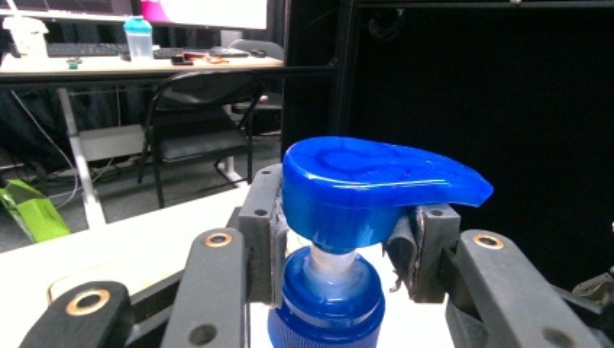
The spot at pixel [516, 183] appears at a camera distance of 105 cm.
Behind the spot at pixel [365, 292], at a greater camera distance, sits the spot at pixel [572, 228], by 85 cm.
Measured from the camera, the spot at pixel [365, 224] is 8 cm away.
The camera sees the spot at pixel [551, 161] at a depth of 95 cm.
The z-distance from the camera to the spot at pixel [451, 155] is 123 cm.
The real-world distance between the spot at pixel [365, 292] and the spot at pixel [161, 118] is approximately 139 cm.
